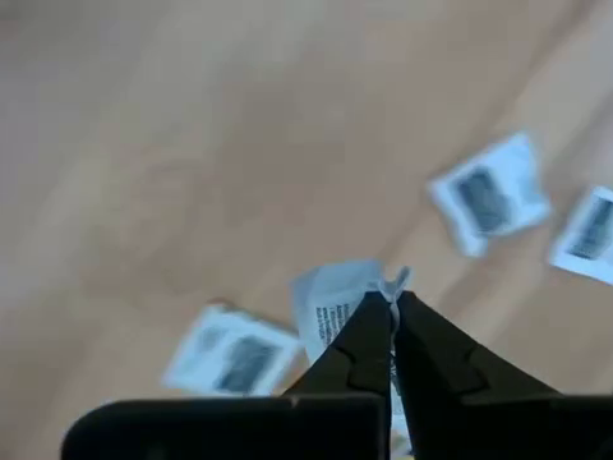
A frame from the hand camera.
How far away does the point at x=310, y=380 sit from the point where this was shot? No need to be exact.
6 cm from the camera.
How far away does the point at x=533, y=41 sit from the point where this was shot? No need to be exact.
19 cm from the camera.
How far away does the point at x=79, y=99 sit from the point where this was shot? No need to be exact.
18 cm from the camera.
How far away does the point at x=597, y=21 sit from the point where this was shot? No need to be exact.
19 cm from the camera.
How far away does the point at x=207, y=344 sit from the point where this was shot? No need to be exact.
21 cm from the camera.
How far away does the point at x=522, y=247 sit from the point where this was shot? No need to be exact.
22 cm from the camera.
